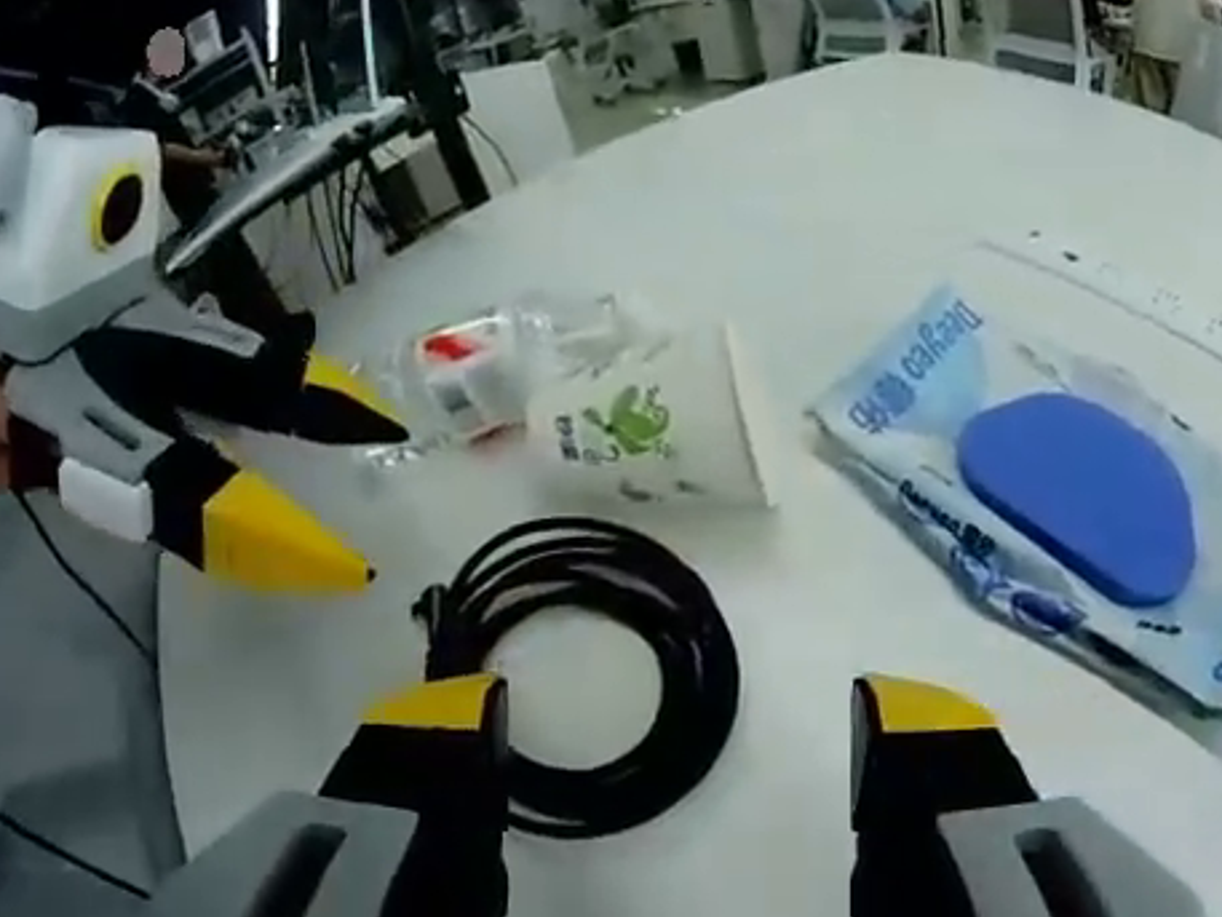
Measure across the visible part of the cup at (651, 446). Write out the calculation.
Real size ≈ 5.3 cm
Opposite edges: (651, 346), (651, 501)
Apparent size = 501 - 346 = 155 px
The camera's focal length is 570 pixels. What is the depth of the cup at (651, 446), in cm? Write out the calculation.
Distance from the camera = focal length * real size / apparent size = 570 * 5.3 / 155 = 19.5 cm
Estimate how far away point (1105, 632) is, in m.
0.129
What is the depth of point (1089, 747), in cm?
11.7
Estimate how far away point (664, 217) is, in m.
0.416
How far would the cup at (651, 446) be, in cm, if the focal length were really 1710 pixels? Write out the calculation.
Distance from the camera = focal length * real size / apparent size = 1710 * 5.3 / 155 = 58.5 cm
